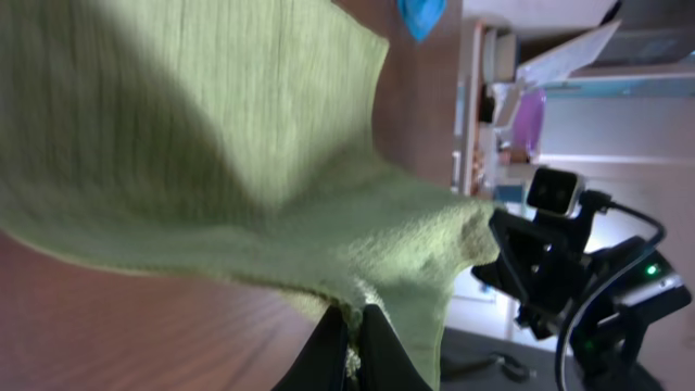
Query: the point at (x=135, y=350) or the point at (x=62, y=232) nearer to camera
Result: point at (x=62, y=232)
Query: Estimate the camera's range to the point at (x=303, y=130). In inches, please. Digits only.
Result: 10.2
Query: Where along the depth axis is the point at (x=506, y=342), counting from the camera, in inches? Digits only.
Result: 121.2
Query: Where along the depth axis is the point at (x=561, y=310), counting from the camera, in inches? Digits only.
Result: 10.8
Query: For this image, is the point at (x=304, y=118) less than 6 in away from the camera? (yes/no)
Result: no
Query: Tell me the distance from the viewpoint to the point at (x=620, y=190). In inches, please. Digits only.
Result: 112.0
